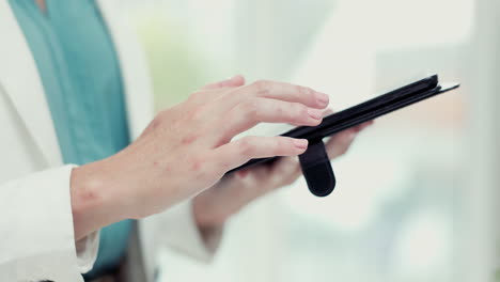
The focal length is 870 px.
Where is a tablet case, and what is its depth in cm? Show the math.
Position in the image: (347, 120)
Endpoints: (230, 171), (437, 77)
Span in the image = √((437 − 230)² + (171 − 77)²) = 227 px
True span ≈ 18.0 cm
Depth = focal length × true span ÷ span in the image = 870 × 18.0 ÷ 227 = 69.0 cm
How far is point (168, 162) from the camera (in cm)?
64.3
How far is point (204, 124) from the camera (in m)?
0.651
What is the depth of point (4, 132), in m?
0.736
